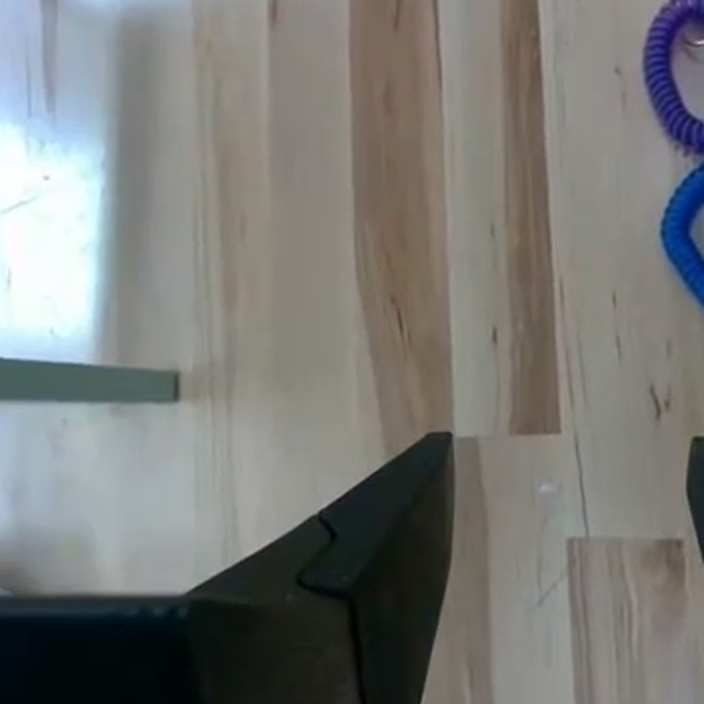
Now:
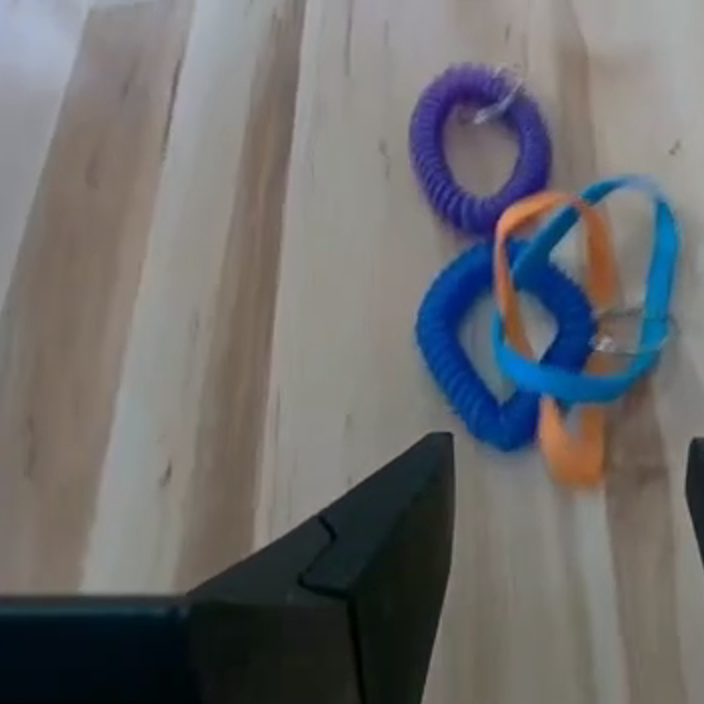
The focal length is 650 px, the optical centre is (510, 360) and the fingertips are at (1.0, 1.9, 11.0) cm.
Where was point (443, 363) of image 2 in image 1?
[683, 258]
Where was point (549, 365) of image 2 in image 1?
out of view
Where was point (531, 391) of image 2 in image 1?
out of view
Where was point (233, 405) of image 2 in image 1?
[530, 286]
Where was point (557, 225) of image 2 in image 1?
out of view
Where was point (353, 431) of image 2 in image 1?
[618, 306]
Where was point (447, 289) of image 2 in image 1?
[681, 202]
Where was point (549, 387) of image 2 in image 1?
out of view
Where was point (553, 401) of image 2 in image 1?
out of view
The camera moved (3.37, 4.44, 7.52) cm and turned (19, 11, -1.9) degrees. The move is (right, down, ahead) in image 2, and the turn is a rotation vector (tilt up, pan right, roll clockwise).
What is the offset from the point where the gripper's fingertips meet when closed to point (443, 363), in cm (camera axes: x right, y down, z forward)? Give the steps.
Match in image 1: (683, 258)
Lens distortion: small
Without the rotation = (683, 258) rotated by (-19, -11, 1.9) degrees = (553, 480)
Shift in y = 480 − 363 = 117 px
Pixels from centre = 480 − 360 = 120 px
Depth = (focal length × move down − pixels from centre × move ahead) / shift = (650 × 4.44 − 120 × 7.52) / 117 = (2886 − 902.4) / 117 = 1983.6 / 117 = 17.0 cm
Right of the camera = (x − centre x) × depth / focal length = (443 − 510) × 17.0 / 650 = -1.8 cm
Down from the camera = (y − centre y) × depth / focal length = (363 − 360) × 17.0 / 650 = 0.1 cm
From the fingertips = (right, down, depth) − fingertips = (-1.8, 0.1, 17.0) − (1.0, 1.9, 11.0) = (-2.8, -1.8, 6.0) cm
Would closing now pinch that exact spot? no
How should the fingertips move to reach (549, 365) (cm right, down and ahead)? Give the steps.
Match in image 1: out of view, so can't triangulate
Depth by eye ≈ 16.2 cm
Right of the camera = (x − centre x) × depth / focal length = (549 − 510) × 16.2 / 650 = 1.0 cm
Down from the camera = (y − centre y) × depth / focal length = (365 − 360) × 16.2 / 650 = 0.1 cm
From the fingertips = (right, down, depth) − fingertips = (1.0, 0.1, 16.2) − (1.0, 1.9, 11.0) = (0.0, -1.8, 5.2) cm
Would closing now pinch that exact spot? no
